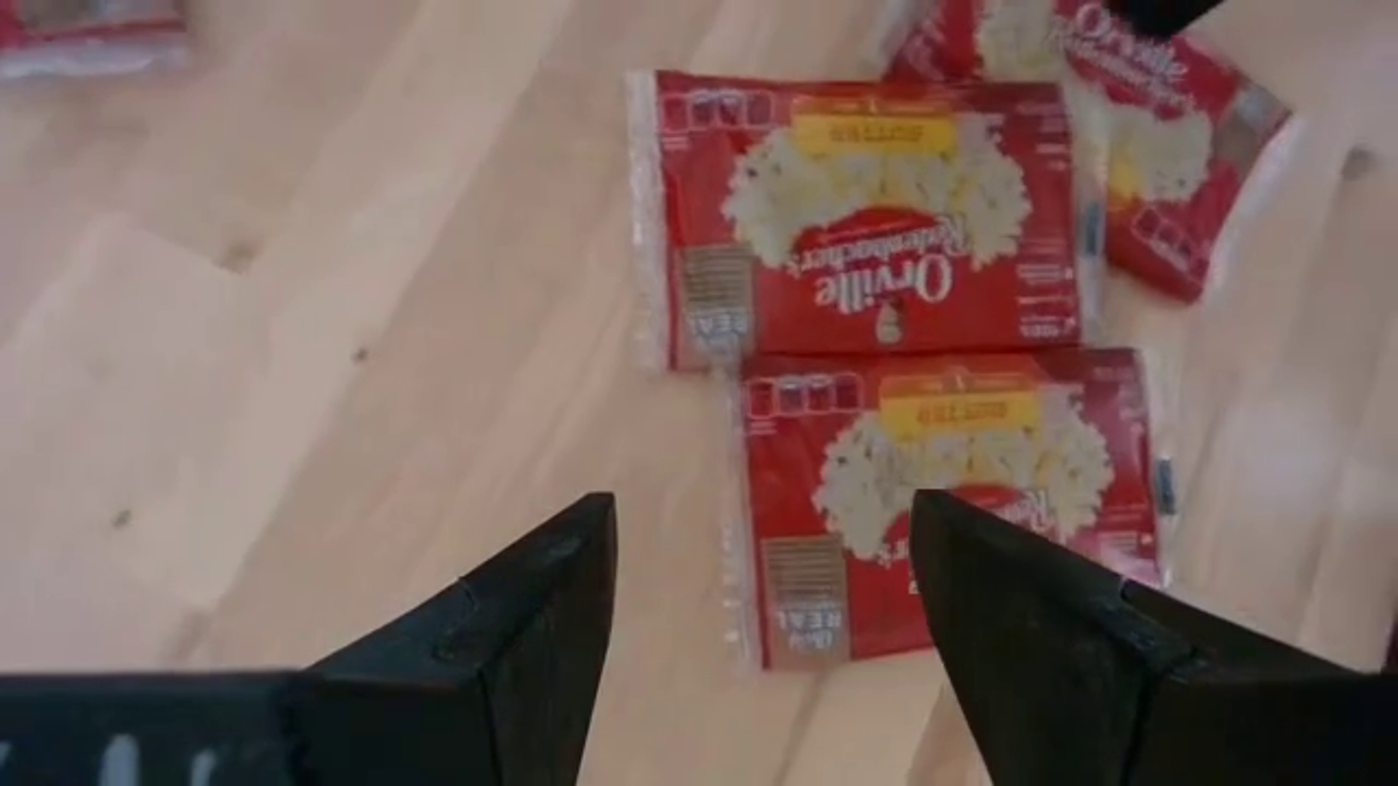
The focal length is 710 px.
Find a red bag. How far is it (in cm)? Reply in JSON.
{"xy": [1195, 116], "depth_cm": 29.1}
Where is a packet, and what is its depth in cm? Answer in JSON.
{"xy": [66, 36], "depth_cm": 21.8}
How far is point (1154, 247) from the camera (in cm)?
28.5
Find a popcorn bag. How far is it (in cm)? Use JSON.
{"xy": [870, 215], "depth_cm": 25.9}
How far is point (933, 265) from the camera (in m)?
0.26
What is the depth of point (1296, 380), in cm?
30.4
